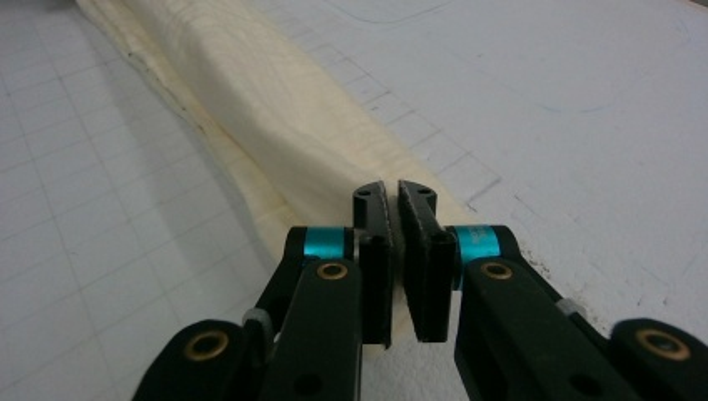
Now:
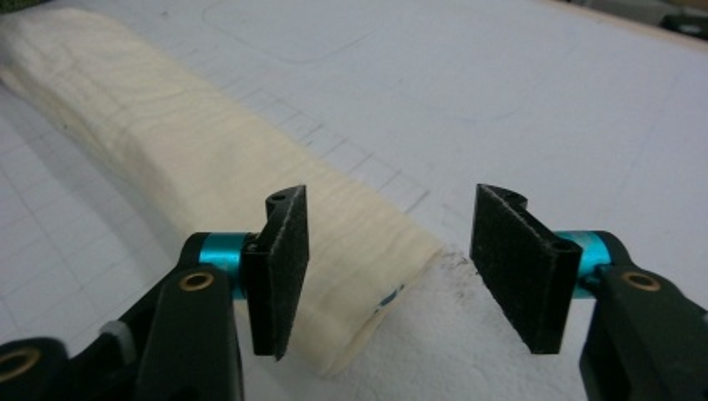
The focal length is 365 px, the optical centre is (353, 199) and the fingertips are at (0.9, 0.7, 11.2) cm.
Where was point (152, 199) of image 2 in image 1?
[209, 141]
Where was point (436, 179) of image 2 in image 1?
[510, 167]
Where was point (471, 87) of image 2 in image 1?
[559, 74]
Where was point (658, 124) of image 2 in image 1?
out of view
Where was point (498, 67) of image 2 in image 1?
[592, 56]
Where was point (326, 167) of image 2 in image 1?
[389, 136]
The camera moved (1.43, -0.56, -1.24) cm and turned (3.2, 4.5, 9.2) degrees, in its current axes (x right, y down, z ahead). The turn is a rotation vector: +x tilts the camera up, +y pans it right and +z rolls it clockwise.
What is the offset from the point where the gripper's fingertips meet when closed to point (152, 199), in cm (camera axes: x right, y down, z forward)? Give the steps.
Match in image 1: (209, 141)
Lens distortion: small
With the camera's turn undone = (209, 141) rotated by (-3.2, -4.5, -9.2) degrees = (170, 187)
Parallax in x = 170 - 152 = 18 px
Pixels from centre = 170 - 353 = -183 px
Depth = (focal length · move right - pixels from centre · move ahead) / parallax = (365 · 1.43 - (-183) · (-1.24)) / 18 = (521.95 - 226.92) / 18 = 295.03 / 18 = 16.4 cm
Right of the camera = (x - centre x) · depth / focal length = (152 - 353) · 16.4 / 365 = -9.0 cm
Down from the camera = (y - centre y) · depth / focal length = (199 - 199) · 16.4 / 365 = 0.0 cm
Offset = (right, down, depth) - fingertips = (-9.0, 0.0, 16.4) - (0.9, 0.7, 11.2) = (-9.9, -0.7, 5.2) cm
If I closed now, would that point be between the fingertips? no
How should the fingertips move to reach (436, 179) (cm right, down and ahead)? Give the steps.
Match in image 1: (510, 167)
Lens distortion: small
With the camera's turn undone = (510, 167) rotated by (-3.2, -4.5, -9.2) degrees = (471, 166)
Parallax in x = 471 - 436 = 35 px
Pixels from centre = 471 - 353 = 118 px
Depth = (focal length · move right - pixels from centre · move ahead) / parallax = (365 · 1.43 - 118 · (-1.24)) / 35 = (521.95 - (-146.32)) / 35 = 668.27 / 35 = 19.1 cm
Right of the camera = (x - centre x) · depth / focal length = (436 - 353) · 19.1 / 365 = 4.3 cm
Down from the camera = (y - centre y) · depth / focal length = (179 - 199) · 19.1 / 365 = -1.0 cm
Offset = (right, down, depth) - fingertips = (4.3, -1.0, 19.1) - (0.9, 0.7, 11.2) = (3.4, -1.7, 7.9) cm
If I closed now, would that point be between the fingertips? no
